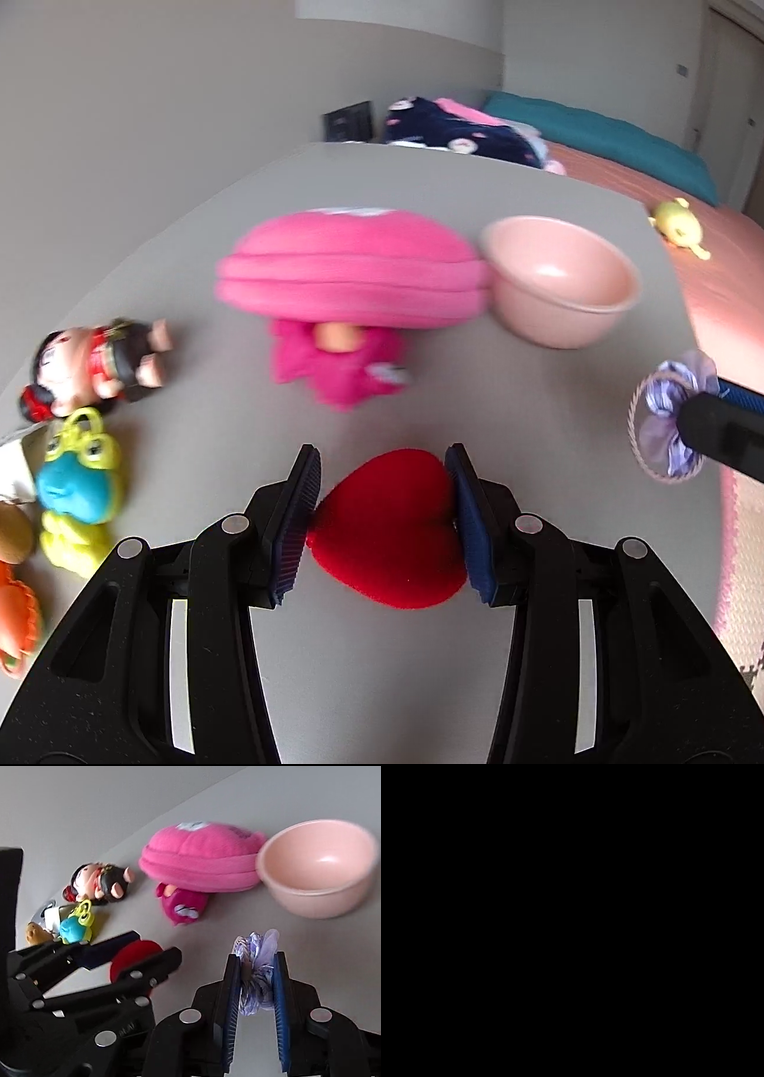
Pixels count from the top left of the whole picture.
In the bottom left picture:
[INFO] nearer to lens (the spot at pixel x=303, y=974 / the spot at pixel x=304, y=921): the spot at pixel x=303, y=974
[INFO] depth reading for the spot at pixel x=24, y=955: 185 millimeters
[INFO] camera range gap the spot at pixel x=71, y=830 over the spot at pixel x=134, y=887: 80 millimeters
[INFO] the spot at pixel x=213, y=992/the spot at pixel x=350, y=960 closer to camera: the spot at pixel x=213, y=992
